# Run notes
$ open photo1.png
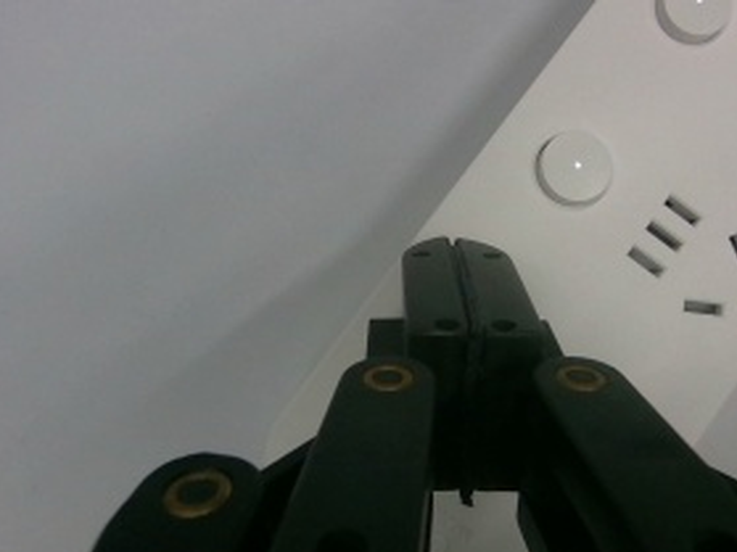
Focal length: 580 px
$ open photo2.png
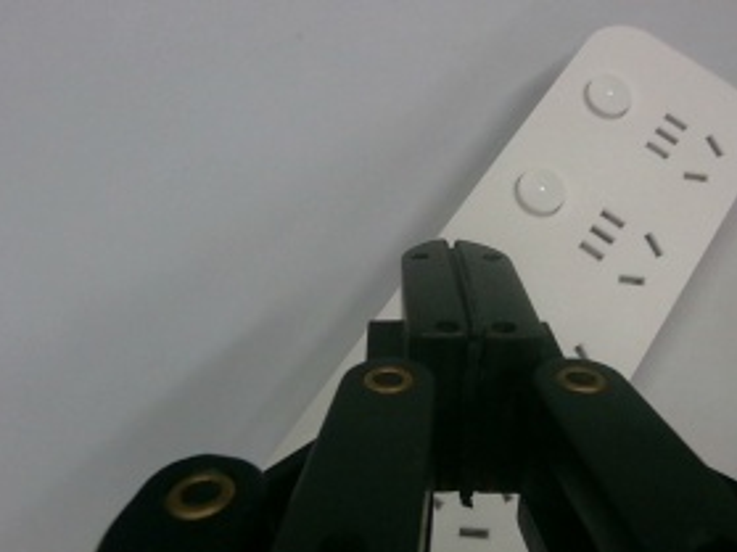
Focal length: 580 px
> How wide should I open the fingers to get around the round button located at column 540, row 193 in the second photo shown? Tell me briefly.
Something like 0.015 m.
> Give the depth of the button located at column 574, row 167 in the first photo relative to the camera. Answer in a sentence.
It's 0.115 m away.
